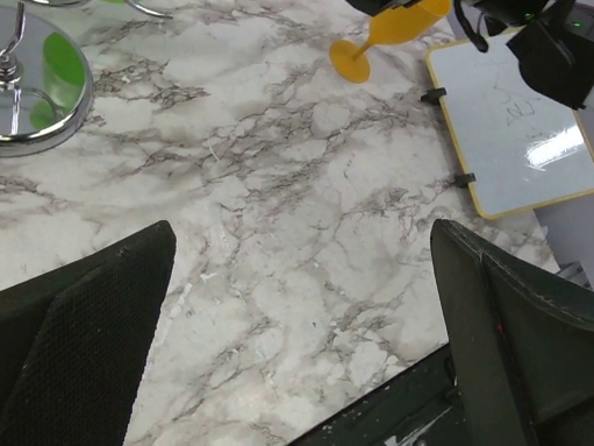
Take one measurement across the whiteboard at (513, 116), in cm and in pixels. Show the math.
Real span ≈ 28.6 cm
Endpoints: (488, 41), (543, 205)
Apparent span = √((543 - 488)² + (205 - 41)²) = 173 px
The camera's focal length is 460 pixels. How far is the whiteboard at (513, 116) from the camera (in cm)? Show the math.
Depth = focal length · real span / apparent span = 460 · 28.6 / 173 = 76.0 cm
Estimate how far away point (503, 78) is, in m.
0.747
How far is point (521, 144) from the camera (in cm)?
71.8
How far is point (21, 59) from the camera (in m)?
0.405
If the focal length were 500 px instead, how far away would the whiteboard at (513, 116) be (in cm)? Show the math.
Depth = focal length · real span / apparent span = 500 · 28.6 / 173 = 82.7 cm
